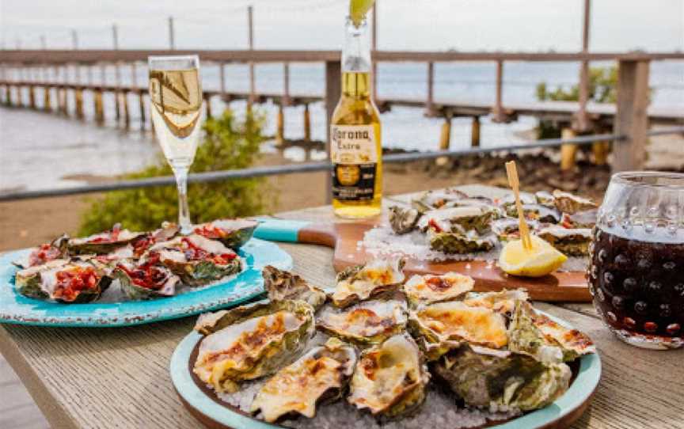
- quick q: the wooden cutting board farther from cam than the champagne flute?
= No.
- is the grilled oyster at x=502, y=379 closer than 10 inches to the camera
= No.
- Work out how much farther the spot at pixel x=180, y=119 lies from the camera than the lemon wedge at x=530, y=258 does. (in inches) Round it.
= 7
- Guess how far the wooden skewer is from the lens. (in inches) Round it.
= 36
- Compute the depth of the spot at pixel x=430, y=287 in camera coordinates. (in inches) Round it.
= 33
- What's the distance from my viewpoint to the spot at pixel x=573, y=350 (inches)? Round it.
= 30
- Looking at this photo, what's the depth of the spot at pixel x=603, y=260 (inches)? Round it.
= 33
